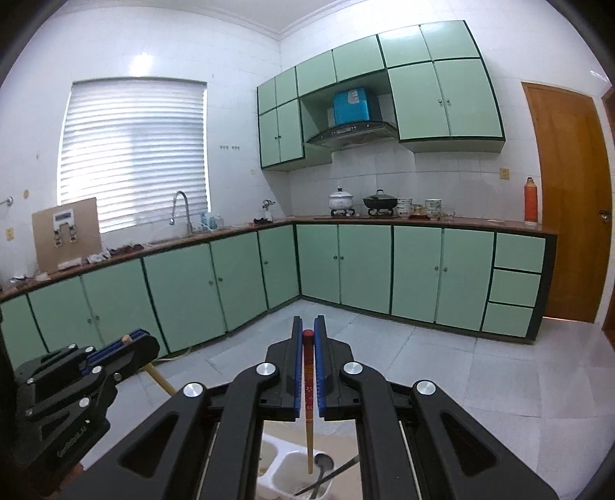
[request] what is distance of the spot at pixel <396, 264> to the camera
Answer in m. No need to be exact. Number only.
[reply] 1.60
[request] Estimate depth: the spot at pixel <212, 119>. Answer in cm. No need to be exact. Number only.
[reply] 186
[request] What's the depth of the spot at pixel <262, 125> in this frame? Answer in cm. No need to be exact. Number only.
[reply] 223
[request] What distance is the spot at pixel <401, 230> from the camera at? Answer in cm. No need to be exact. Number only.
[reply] 151
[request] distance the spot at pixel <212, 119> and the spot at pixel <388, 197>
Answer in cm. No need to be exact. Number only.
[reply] 180
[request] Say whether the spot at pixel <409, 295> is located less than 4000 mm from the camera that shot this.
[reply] yes
